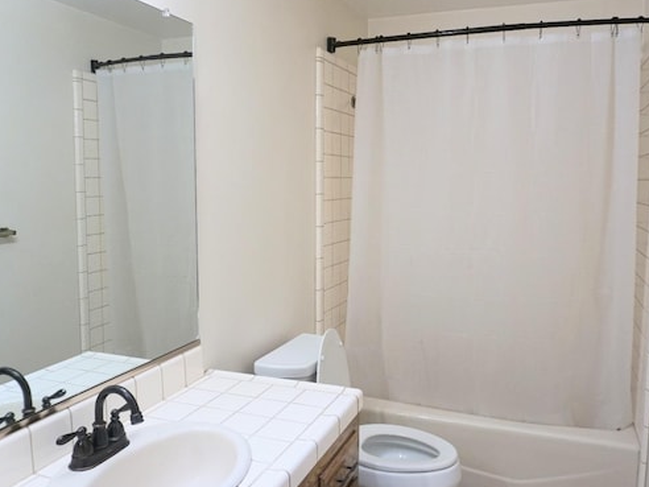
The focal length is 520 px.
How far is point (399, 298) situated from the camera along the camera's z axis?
2.65 meters

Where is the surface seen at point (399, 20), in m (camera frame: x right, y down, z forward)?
(0.44, -1.32, 3.09)

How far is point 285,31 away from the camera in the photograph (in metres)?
2.23

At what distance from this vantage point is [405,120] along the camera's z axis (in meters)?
2.53

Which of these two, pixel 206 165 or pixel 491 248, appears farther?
pixel 491 248

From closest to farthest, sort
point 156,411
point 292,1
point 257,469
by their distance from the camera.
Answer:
point 257,469 < point 156,411 < point 292,1

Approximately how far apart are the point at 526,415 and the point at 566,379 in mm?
260

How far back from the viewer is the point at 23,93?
1.20m

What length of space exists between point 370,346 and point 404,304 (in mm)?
302

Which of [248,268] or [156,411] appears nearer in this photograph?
[156,411]

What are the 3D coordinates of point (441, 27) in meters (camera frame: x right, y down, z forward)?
(0.68, -1.25, 3.00)

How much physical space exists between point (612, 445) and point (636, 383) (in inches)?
12.9

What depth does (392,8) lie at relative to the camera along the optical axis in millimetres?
2936

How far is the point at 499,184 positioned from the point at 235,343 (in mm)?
1396

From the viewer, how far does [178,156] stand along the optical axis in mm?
1648

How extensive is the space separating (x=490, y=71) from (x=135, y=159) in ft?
5.40

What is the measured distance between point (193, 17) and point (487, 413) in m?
2.17

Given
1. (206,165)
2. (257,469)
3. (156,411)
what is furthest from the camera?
(206,165)

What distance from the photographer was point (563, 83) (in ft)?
7.48

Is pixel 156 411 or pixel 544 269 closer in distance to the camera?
pixel 156 411

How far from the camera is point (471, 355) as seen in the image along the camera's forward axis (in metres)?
2.57

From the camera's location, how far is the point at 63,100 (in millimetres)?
1298

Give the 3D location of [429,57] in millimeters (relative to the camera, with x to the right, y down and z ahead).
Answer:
(499, -883, 2467)
